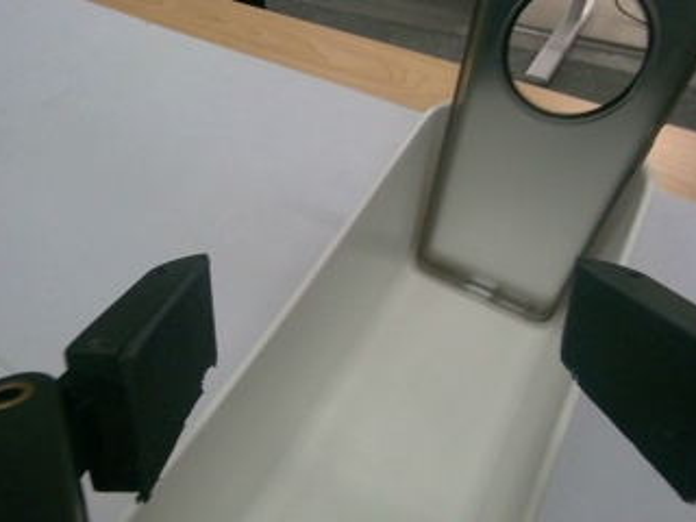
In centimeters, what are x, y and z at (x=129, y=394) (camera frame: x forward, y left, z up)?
(6.4, 3.0, -1.8)

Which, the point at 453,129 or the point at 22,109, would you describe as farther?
the point at 22,109

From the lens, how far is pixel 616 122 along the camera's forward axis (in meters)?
0.184

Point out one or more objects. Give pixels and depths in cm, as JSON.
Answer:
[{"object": "tray", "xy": [364, 401], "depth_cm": 23.5}]

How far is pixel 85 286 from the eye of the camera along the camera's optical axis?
28.9 centimetres

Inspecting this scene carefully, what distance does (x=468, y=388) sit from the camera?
23.7cm

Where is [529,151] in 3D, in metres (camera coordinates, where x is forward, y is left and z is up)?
(0.208, -0.080, 0.049)

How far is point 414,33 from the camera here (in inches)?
60.75

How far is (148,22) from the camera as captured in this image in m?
0.461

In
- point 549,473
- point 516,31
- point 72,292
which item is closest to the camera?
point 549,473

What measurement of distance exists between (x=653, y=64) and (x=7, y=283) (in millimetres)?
355

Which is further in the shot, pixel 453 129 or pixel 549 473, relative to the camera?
pixel 453 129

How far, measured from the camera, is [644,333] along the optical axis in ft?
0.252

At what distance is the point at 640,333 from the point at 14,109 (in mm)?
476

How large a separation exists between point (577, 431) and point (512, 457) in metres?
0.036

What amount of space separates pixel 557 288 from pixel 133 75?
385 mm

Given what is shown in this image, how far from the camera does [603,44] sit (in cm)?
144.6

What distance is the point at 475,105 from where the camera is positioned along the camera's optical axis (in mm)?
208
